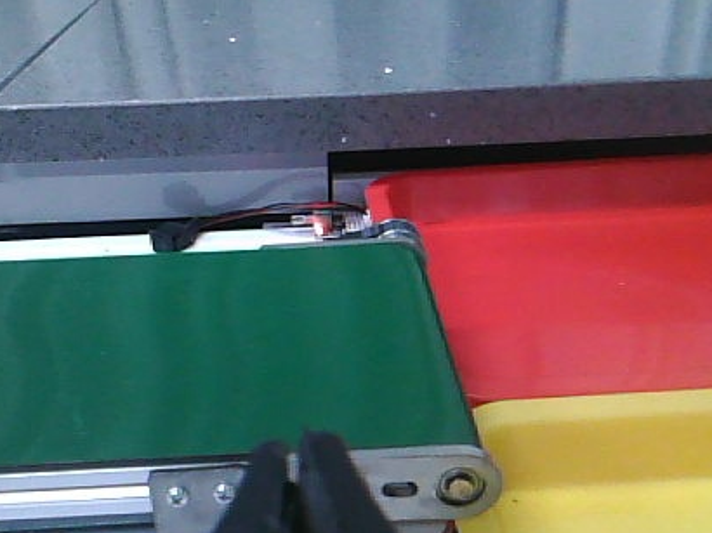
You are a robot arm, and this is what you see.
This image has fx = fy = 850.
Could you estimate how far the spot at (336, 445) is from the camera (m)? Roughly 0.107 m.
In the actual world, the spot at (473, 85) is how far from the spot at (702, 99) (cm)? They're about 14.2 cm apart.
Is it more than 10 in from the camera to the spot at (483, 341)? yes
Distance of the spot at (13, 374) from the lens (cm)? Estimated at 32.1 cm.
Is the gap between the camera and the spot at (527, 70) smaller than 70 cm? yes
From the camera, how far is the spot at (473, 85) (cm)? 55.2 cm, roughly.
